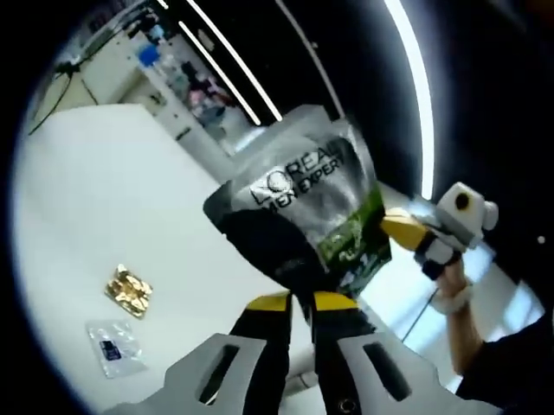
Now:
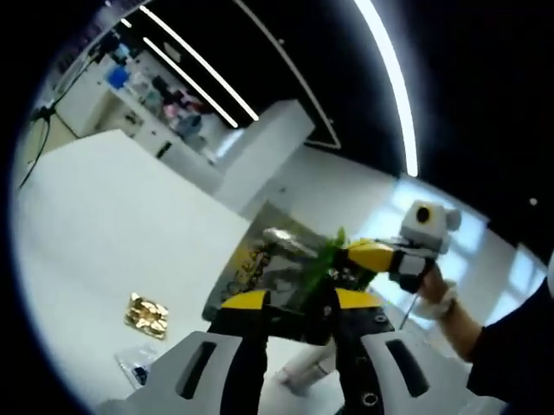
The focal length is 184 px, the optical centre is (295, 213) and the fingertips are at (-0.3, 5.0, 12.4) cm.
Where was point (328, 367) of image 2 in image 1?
[311, 379]
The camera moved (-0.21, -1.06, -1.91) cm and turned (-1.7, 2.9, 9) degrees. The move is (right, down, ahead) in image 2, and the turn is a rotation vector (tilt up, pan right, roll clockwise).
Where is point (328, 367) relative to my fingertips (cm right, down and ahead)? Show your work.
Match in image 1: (311, 379)
Lens distortion: too large to triangulate
Depth ≈ 20.3 cm
Right of the camera ≈ 4.9 cm
Down from the camera ≈ 23.4 cm
From the fingertips = (right, down, depth) − fingertips = (4.9, 23.4, 20.3) − (-0.3, 5.0, 12.4) = (5.2, 18.4, 7.9) cm
Between the fingers? no
